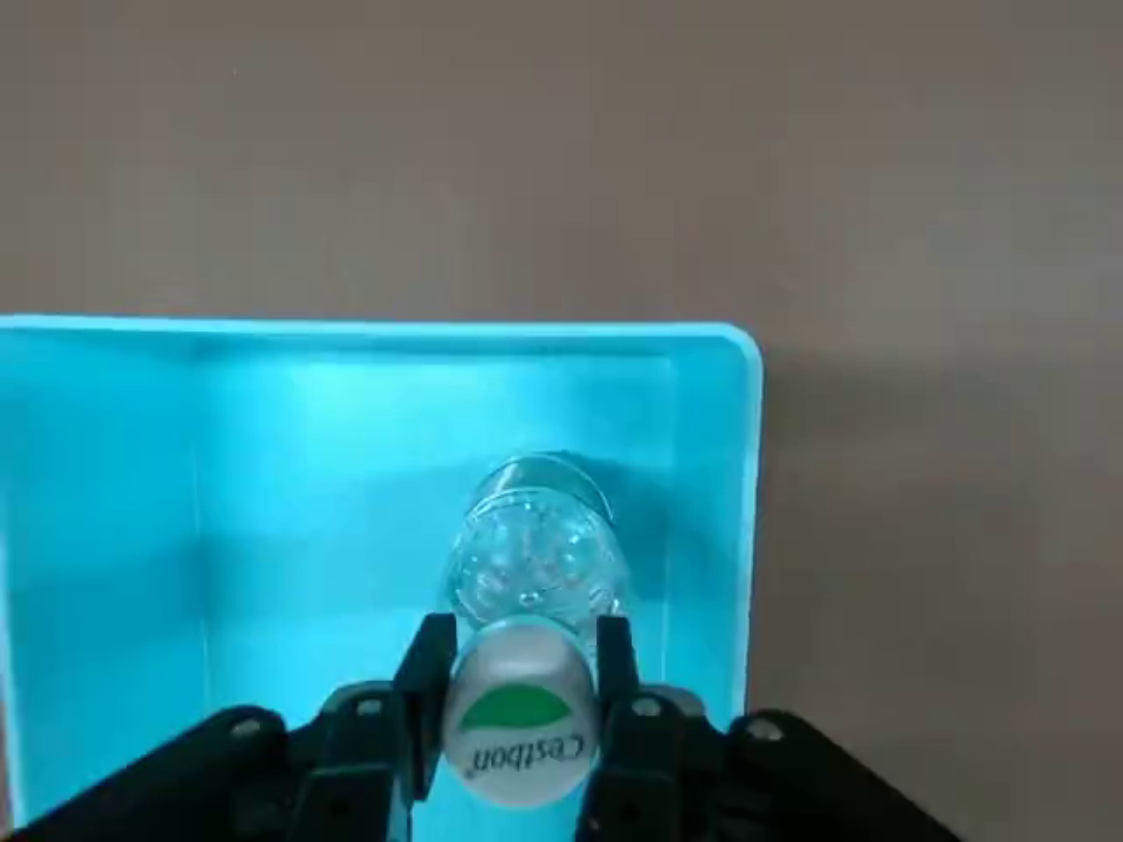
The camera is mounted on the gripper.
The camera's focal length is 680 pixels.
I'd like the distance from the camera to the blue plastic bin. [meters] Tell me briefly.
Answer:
0.312 m.
